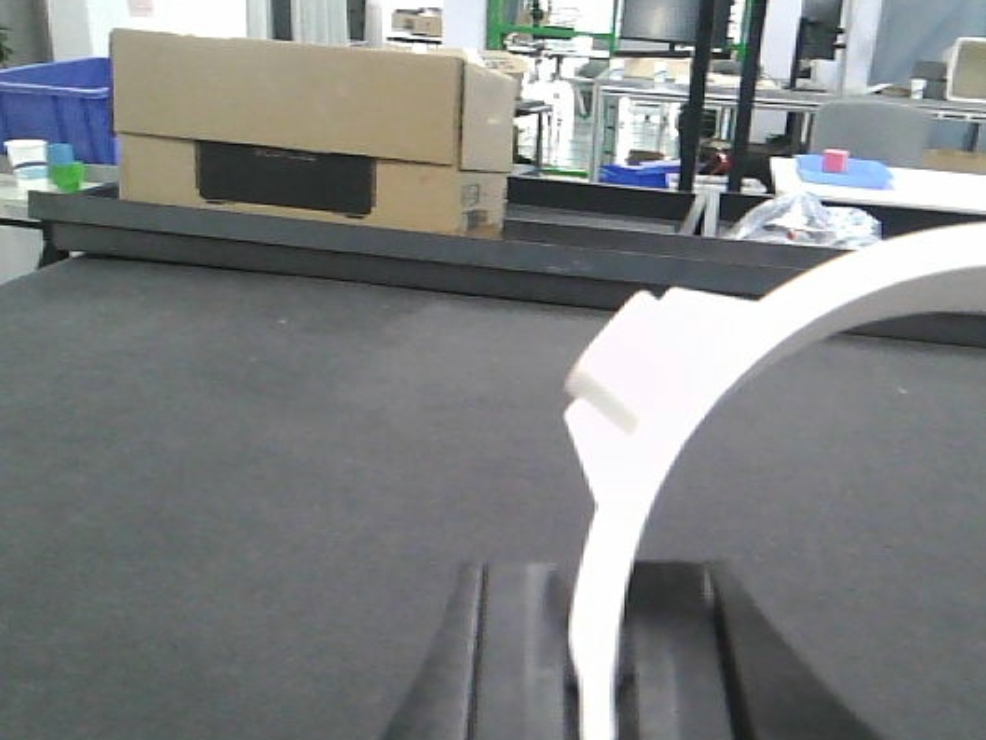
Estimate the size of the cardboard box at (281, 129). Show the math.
Real size ~ 50.2 cm
Endpoints: (115, 116), (511, 149)
Apparent size = sqrt((511 - 115)**2 + (149 - 116)**2) = 397 px
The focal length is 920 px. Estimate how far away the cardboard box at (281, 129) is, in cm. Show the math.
Distance from the camera = focal length * real size / apparent size = 920 * 50.2 / 397 = 116.3 cm
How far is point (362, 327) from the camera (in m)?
1.05
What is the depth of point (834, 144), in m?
3.04
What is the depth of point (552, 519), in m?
0.70
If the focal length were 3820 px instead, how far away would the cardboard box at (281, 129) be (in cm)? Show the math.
Distance from the camera = focal length * real size / apparent size = 3820 * 50.2 / 397 = 483.0 cm
